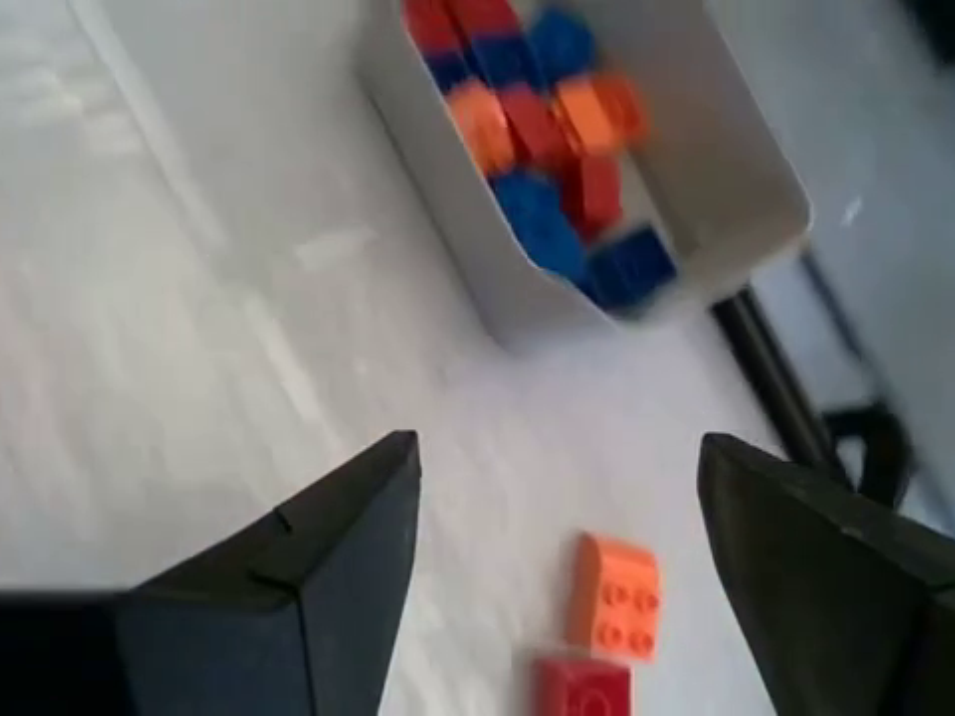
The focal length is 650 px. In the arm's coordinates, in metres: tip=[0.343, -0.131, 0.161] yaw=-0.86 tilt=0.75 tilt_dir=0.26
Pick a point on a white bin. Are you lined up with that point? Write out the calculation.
White bin: pixel (723, 185)
Going straight down, the gripper lands at: (360, 516)
Gap right in the image: about 0.155 m
Gap up in the image: about 0.159 m
Image right, in the arm's axes = (cos(yaw), sin(yaw)) = (cos(-0.86), sin(-0.86)) = (0.652, -0.758)
Image up, in the arm's axes = (-sin(yaw), cos(yaw)) = (0.758, 0.652)
Move = gap right * image right + gap up * image up = 0.155 * (0.652, -0.758) + 0.159 * (0.758, 0.652) = (0.222, -0.014) m
Target = tip + move = (0.343, -0.131) + (0.222, -0.014) = (0.565, -0.145) m
Distance to move = sqrt(0.222^2 + (-0.014)^2) = 0.222 m
Lined up (within 0.02 m)? 0.222 >= 0.02, so no
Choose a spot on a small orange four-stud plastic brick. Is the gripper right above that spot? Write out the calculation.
Small orange four-stud plastic brick: pixel (617, 599)
Going straight down, the gripper lands at: (360, 516)
Gap right in the image: about 0.107 m
Gap up in the image: about -0.032 m
Image right, in the arm's axes = (cos(yaw), sin(yaw)) = (cos(-0.86), sin(-0.86)) = (0.652, -0.758)
Image up, in the arm's axes = (-sin(yaw), cos(yaw)) = (0.758, 0.652)
Move = gap right * image right + gap up * image up = 0.107 * (0.652, -0.758) + (-0.032) * (0.758, 0.652) = (0.046, -0.102) m
Target = tip + move = (0.343, -0.131) + (0.046, -0.102) = (0.389, -0.233) m
Distance to move = sqrt(0.046^2 + (-0.102)^2) = 0.112 m
Lined up (within 0.02 m)? 0.112 >= 0.02, so no
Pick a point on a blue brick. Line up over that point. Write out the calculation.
Blue brick: pixel (564, 46)
Going straight down, the gripper lands at: (360, 516)
Gap right in the image: about 0.079 m
Gap up in the image: about 0.229 m
Image right, in the arm's axes = (cos(yaw), sin(yaw)) = (cos(-0.86), sin(-0.86)) = (0.652, -0.758)
Image up, in the arm's axes = (-sin(yaw), cos(yaw)) = (0.758, 0.652)
Move = gap right * image right + gap up * image up = 0.079 * (0.652, -0.758) + 0.229 * (0.758, 0.652) = (0.225, 0.089) m
Target = tip + move = (0.343, -0.131) + (0.225, 0.089) = (0.568, -0.042) m
Distance to move = sqrt(0.225^2 + 0.089^2) = 0.242 m
Already lined up (within 0.02 m)? 0.242 >= 0.02, so no
